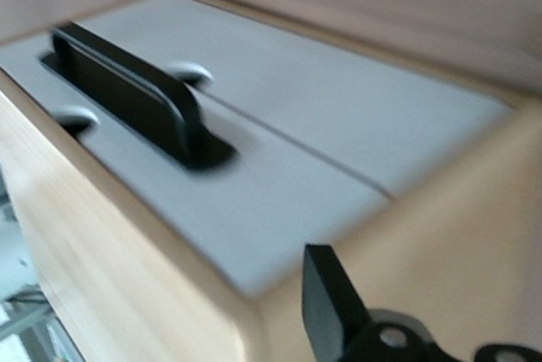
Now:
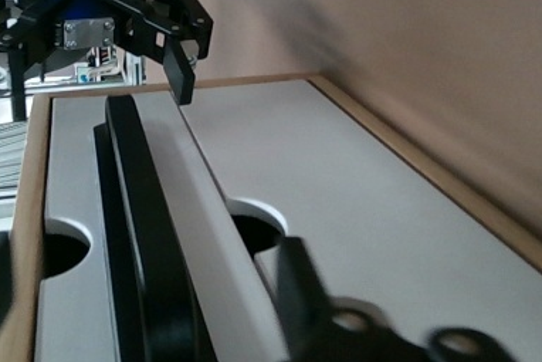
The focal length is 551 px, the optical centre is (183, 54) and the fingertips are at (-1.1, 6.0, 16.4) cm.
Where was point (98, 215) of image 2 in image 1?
[87, 101]
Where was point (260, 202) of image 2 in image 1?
[185, 63]
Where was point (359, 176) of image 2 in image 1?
[235, 36]
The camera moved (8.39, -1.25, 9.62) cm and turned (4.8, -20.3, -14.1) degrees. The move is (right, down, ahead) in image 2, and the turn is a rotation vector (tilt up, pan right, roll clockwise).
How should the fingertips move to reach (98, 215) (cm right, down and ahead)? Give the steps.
Same point in image 1: (87, 101)
Lens distortion: small
With the camera's turn undone = (87, 101) rotated by (-4.8, 20.3, 14.1) degrees = (268, 147)
Parallax in x = 268 − 98 = 170 px
Pixels from centre = 268 − 183 = 85 px
Depth = (focal length × move right − pixels from centre × move ahead) ÷ parallax = (551 × 8.39 − 85 × 9.62) ÷ 170 = (4622.89 − 817.7) ÷ 170 = 3805.19 ÷ 170 = 22.4 cm
Right of the camera = (x − centre x) × depth ÷ focal length = (98 − 183) × 22.4 ÷ 551 = -3.5 cm
Down from the camera = (y − centre y) × depth ÷ focal length = (215 − 54) × 22.4 ÷ 551 = 6.5 cm
From the fingertips = (right, down, depth) − fingertips = (-3.5, 6.5, 22.4) − (-1.1, 6.0, 16.4) = (-2.4, 0.5, 6.0) cm
If I closed now, would that point be between the fingertips? no
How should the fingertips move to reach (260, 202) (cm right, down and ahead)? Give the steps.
Same point in image 1: (185, 63)
Lens distortion: small
With the camera's turn undone = (185, 63) rotated by (-4.8, 20.3, 14.1) degrees = (379, 137)
Parallax in x = 379 − 260 = 119 px
Pixels from centre = 379 − 183 = 196 px
Depth = (focal length × move right − pixels from centre × move ahead) ÷ parallax = (551 × 8.39 − 196 × 9.62) ÷ 119 = (4622.89 − 1885.52) ÷ 119 = 2737.37 ÷ 119 = 23.0 cm
Right of the camera = (x − centre x) × depth ÷ focal length = (260 − 183) × 23.0 ÷ 551 = 3.2 cm
Down from the camera = (y − centre y) × depth ÷ focal length = (202 − 54) × 23.0 ÷ 551 = 6.2 cm
From the fingertips = (right, down, depth) − fingertips = (3.2, 6.2, 23.0) − (-1.1, 6.0, 16.4) = (4.3, 0.2, 6.6) cm
If I closed now, would that point be between the fingertips? no
